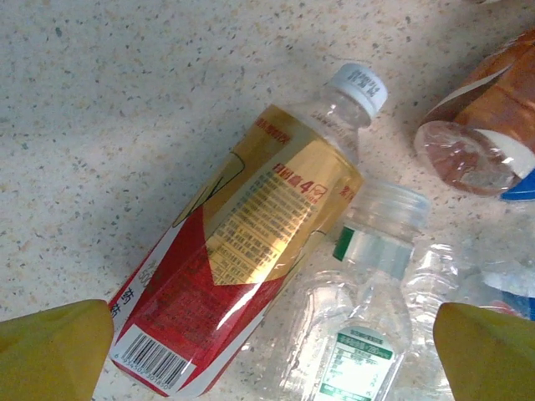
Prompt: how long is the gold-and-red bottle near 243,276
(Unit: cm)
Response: It's about 17.9 cm long.

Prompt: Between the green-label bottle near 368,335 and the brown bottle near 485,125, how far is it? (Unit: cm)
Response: Around 11.5 cm.

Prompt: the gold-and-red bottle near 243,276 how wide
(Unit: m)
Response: Something like 0.059 m.

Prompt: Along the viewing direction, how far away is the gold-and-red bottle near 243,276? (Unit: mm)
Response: Its depth is about 143 mm.

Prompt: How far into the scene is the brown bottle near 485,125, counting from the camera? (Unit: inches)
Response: About 5.9 in from the camera.

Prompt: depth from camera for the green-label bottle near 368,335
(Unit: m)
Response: I'd say 0.160 m.

